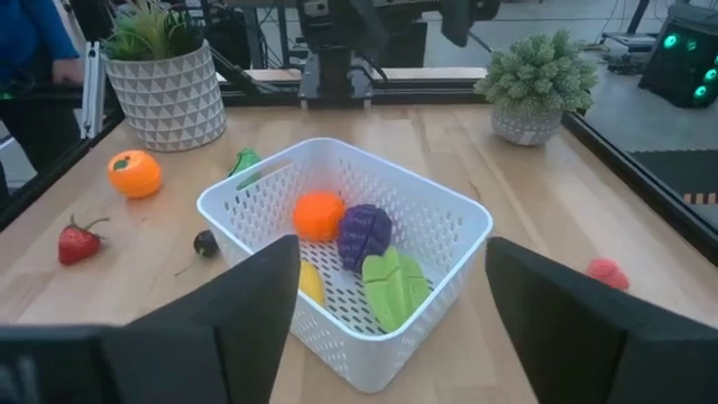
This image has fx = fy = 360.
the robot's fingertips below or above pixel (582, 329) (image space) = Above
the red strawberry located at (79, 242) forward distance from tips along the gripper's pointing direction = 20.4 centimeters
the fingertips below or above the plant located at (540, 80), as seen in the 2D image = Below
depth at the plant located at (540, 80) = 45.1 centimeters
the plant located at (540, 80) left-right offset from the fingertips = Right by 21.7 centimeters
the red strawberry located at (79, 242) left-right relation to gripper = Left
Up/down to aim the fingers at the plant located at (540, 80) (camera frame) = Up
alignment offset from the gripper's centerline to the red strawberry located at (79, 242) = Left by 27.3 centimeters, down by 10.1 centimeters
